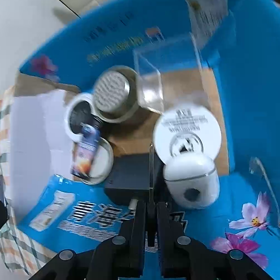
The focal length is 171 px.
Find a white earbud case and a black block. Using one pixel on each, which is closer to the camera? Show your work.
White earbud case: at (190, 181), depth ~ 13.3 cm
Black block: at (132, 181), depth ~ 16.1 cm
Comparison: 13.3 < 16.1
Answer: white earbud case
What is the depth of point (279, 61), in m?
0.10
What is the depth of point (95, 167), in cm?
18.9
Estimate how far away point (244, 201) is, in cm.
14.4
